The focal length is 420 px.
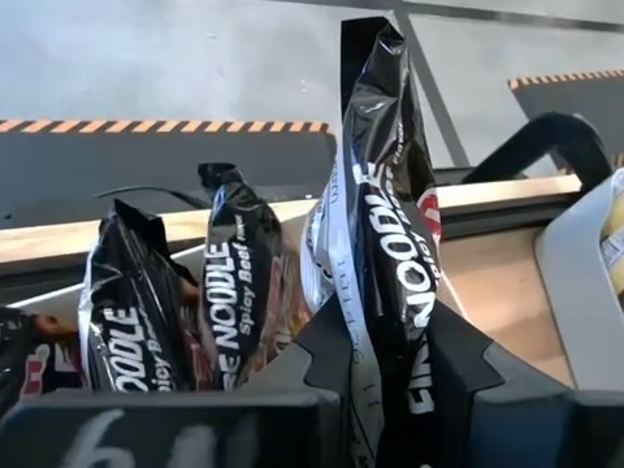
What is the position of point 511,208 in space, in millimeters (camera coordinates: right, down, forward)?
(155, -20, 315)

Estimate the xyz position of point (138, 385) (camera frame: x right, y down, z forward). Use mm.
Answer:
(-44, 38, 109)

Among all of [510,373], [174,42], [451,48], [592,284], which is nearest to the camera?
[510,373]

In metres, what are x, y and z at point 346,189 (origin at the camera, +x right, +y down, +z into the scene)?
(0.007, -0.009, 0.086)

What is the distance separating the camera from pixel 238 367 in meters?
0.113

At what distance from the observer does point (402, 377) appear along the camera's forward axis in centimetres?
7.7

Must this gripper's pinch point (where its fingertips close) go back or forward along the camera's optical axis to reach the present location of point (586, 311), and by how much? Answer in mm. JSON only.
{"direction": "forward", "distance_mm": 157}

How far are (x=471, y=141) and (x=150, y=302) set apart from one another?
1.661 metres

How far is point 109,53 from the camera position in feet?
4.339

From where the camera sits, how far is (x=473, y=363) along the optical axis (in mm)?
66

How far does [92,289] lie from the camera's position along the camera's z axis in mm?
111

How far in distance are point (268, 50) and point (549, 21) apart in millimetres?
1619

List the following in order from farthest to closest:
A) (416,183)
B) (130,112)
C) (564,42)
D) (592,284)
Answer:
(564,42) > (130,112) > (592,284) > (416,183)

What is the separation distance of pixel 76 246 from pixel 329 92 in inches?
53.68

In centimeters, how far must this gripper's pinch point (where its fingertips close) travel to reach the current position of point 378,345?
3.1

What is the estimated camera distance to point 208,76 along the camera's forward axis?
1382 millimetres

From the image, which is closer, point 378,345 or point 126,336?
point 378,345

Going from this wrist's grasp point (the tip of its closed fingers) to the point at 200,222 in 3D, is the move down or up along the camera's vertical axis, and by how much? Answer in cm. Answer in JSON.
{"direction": "up", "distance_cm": 2.6}

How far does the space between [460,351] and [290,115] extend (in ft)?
4.566

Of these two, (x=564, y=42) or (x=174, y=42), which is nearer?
(x=174, y=42)

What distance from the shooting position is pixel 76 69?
1273 millimetres

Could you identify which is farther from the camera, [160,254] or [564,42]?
[564,42]

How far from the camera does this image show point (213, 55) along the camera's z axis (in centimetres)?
142.3

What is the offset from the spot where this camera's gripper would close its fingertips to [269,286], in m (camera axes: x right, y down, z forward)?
(-0.031, -0.005, 0.016)

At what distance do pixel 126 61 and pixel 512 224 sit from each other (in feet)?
4.419

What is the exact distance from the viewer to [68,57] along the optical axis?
1282 mm
